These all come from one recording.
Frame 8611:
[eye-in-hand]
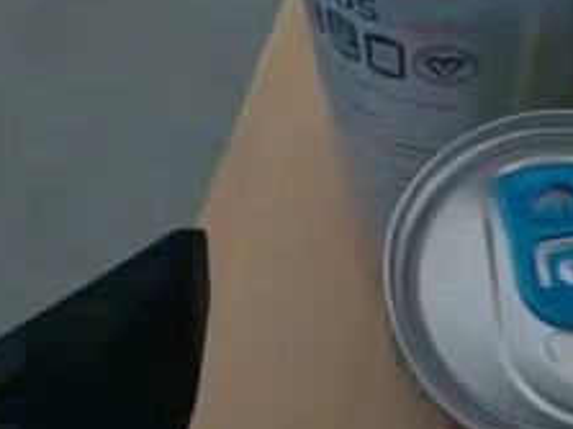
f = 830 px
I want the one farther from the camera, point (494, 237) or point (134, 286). Point (494, 237)
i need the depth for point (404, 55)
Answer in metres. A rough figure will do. ~0.13 m
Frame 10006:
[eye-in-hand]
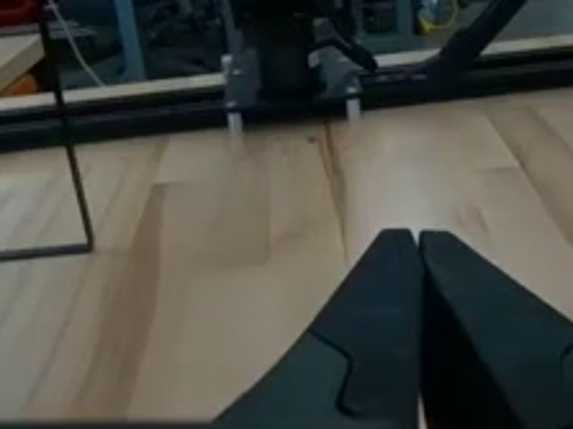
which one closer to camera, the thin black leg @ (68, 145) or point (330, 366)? Point (330, 366)
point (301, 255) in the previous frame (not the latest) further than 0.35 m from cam No
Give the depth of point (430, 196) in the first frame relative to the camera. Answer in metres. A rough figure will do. ~0.12 m
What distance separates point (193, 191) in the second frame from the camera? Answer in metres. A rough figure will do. ~0.64 m
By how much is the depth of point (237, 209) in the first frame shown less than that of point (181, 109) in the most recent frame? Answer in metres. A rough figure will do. 0.51 m
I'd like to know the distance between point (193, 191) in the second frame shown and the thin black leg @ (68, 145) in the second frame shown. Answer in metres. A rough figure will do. ~0.10 m
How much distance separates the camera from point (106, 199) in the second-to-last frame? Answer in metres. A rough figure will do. ~1.44 m
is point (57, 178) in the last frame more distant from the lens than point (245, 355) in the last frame Yes
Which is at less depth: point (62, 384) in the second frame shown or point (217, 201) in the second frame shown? Point (62, 384) in the second frame shown
